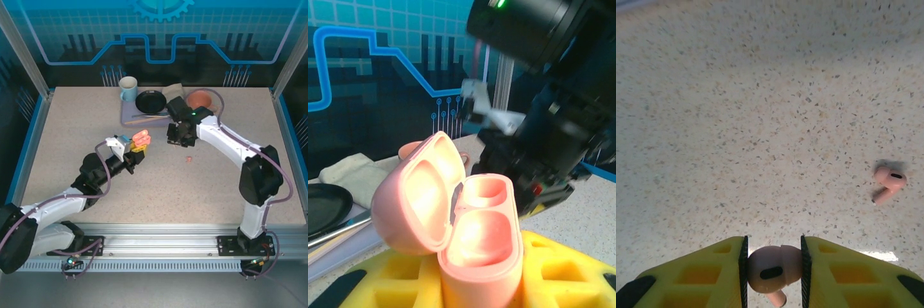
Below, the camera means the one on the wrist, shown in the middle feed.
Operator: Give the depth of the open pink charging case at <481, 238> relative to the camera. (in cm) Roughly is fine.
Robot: 7 centimeters or so.
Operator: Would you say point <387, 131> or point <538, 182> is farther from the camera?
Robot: Point <387, 131> sits farther back.
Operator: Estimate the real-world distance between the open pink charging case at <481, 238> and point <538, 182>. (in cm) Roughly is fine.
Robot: Roughly 11 centimeters in a straight line.
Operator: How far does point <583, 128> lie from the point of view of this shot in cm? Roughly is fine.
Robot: Roughly 17 centimeters.
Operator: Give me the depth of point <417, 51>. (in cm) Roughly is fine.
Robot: It's roughly 61 centimeters from the lens.
